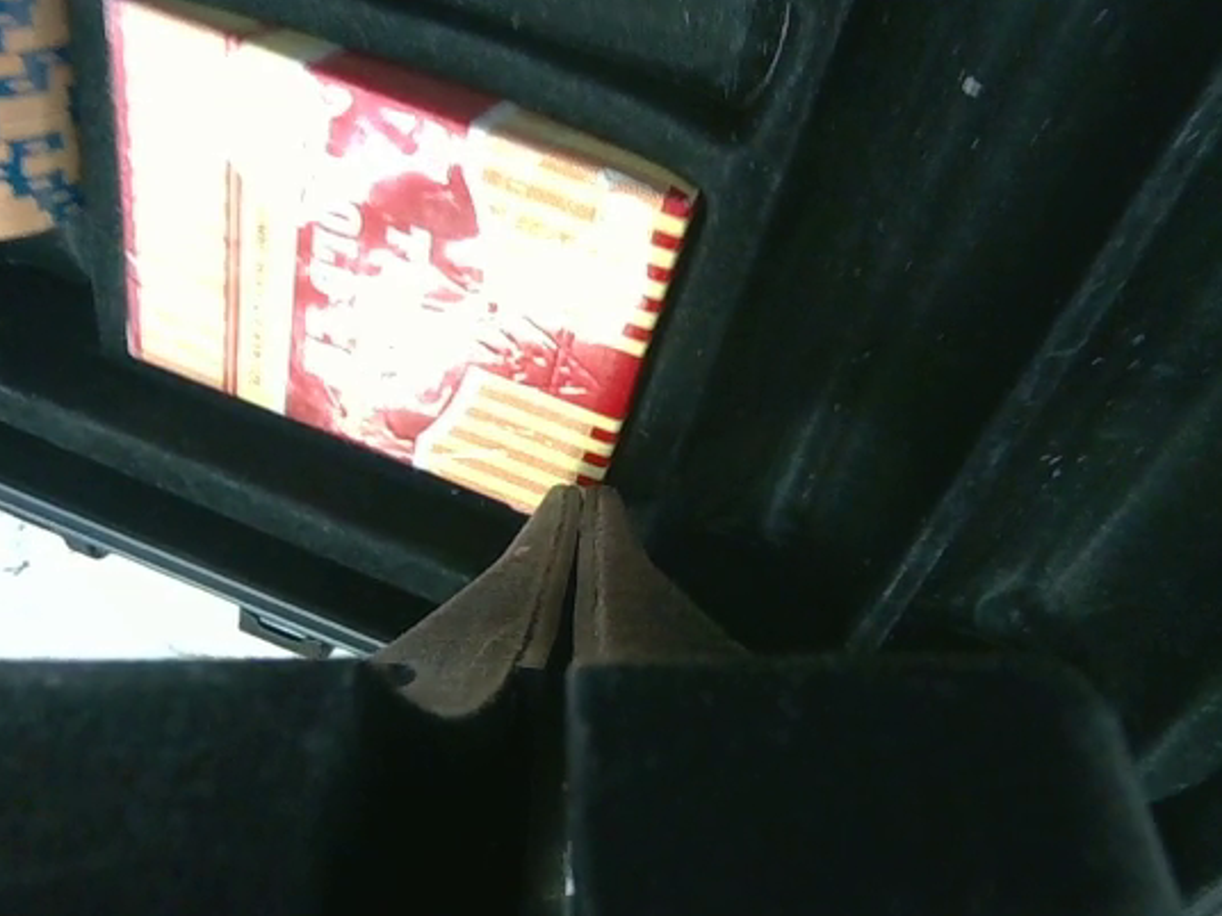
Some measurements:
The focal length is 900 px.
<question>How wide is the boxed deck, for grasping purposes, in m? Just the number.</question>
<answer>0.089</answer>
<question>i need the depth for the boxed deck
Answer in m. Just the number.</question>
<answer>0.140</answer>
